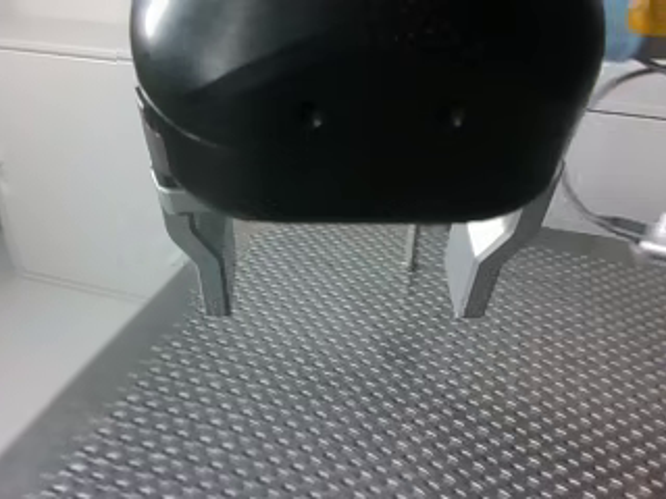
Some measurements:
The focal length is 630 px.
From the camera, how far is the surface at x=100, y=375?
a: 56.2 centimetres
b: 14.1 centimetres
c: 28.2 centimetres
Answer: a
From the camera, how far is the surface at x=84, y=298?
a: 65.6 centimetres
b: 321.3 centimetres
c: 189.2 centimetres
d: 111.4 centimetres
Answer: c
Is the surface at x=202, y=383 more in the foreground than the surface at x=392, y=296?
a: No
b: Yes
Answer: b
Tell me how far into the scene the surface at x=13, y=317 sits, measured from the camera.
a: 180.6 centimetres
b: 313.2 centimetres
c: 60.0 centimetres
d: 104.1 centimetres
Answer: a
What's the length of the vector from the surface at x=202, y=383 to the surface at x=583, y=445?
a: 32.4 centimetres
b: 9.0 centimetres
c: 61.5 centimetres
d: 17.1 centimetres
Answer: a
